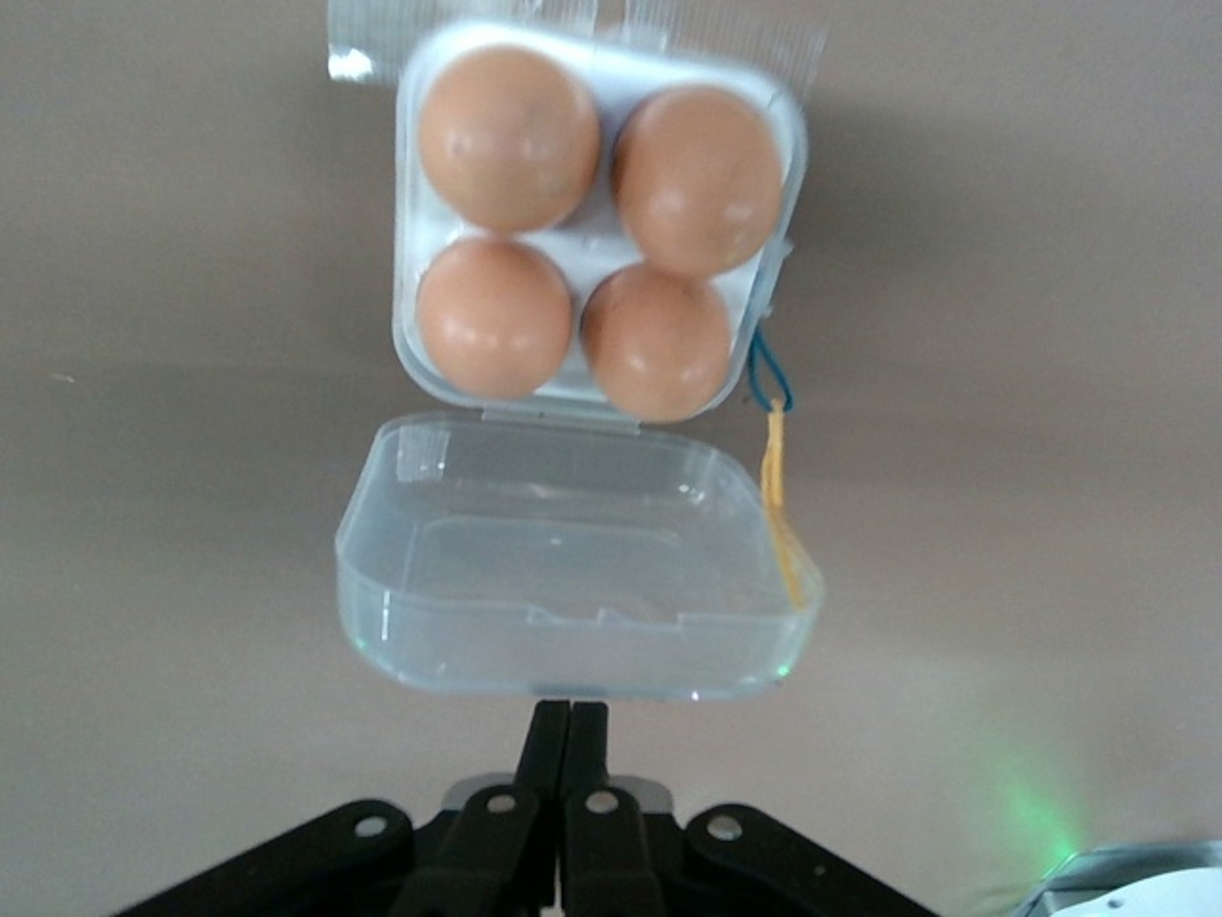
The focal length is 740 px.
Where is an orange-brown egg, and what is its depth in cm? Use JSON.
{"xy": [493, 306], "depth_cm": 18.6}
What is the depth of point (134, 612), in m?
0.296
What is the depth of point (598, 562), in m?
0.211
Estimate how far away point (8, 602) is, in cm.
28.5
